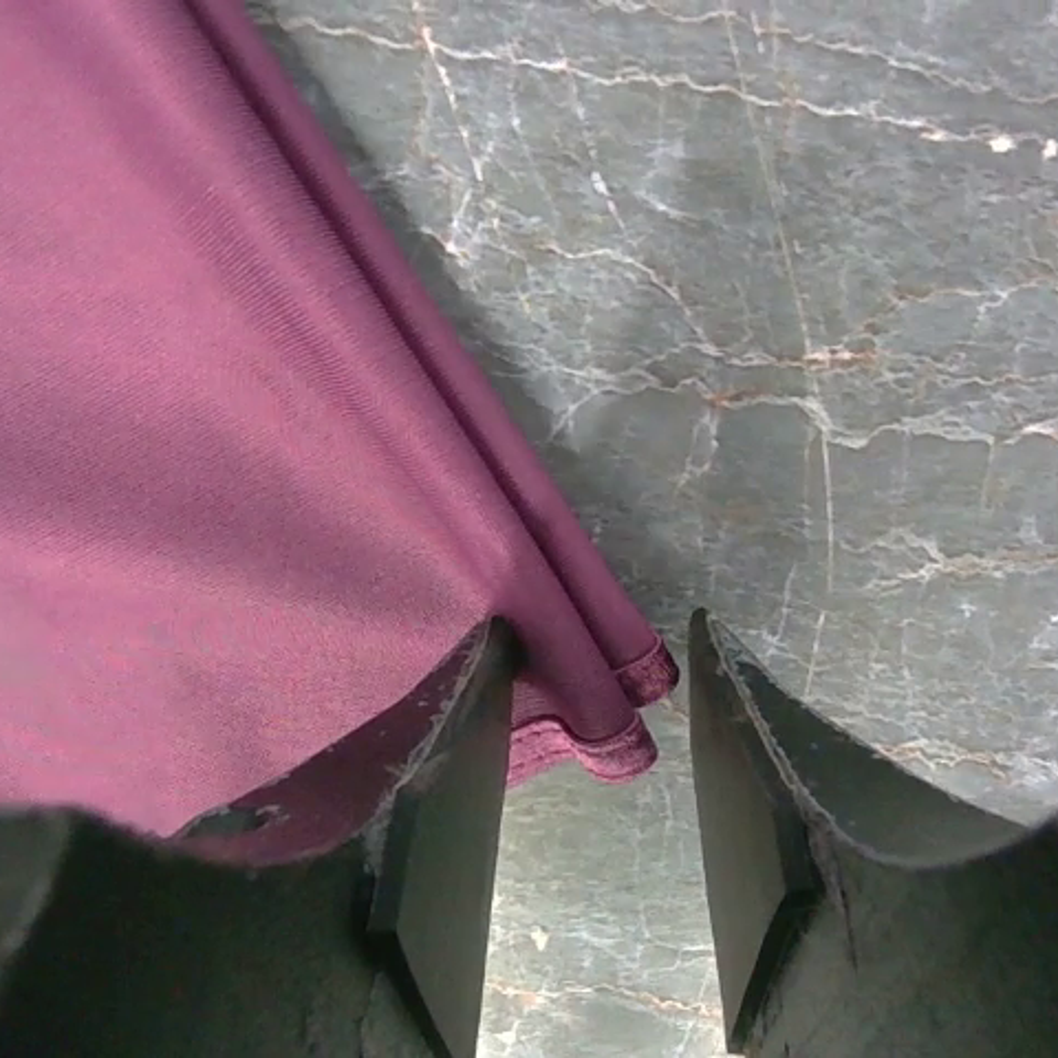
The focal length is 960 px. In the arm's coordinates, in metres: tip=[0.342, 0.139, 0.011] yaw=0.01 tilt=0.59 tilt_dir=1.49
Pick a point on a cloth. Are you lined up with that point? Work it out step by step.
Cloth: at (117, 494)
Where the gripper would land: (599, 638)
Gap right in the image ≈ -0.072 m
Gap up in the image ≈ 0.025 m
Image right, in the arm's axes = (cos(yaw), sin(yaw)) = (cos(0.01), sin(0.01)) = (1.000, 0.010)
Image up, in the arm's axes = (-sin(yaw), cos(yaw)) = (-0.010, 1.000)
Move = gap right · image right + gap up · image up = -0.072 · (1.000, 0.010) + 0.025 · (-0.010, 1.000) = (-0.072, 0.024) m
New position = tip + move = (0.342, 0.139) + (-0.072, 0.024) = (0.270, 0.163) m
Distance to move = √((-0.072)² + 0.024²) = 0.076 m
Lined up (within 0.02 m)? 0.076 ≥ 0.02, so no
